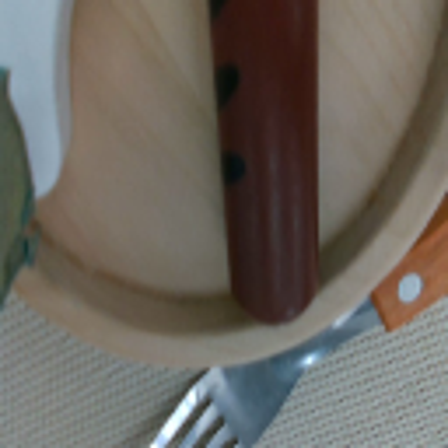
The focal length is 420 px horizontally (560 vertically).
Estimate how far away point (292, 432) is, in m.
0.12
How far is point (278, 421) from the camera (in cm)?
11.8
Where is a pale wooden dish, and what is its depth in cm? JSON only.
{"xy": [124, 264], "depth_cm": 9.5}
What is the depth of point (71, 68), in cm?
8.2
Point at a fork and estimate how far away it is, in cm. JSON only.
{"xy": [236, 411], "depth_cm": 11.5}
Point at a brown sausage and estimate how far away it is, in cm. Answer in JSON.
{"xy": [267, 159], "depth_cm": 7.8}
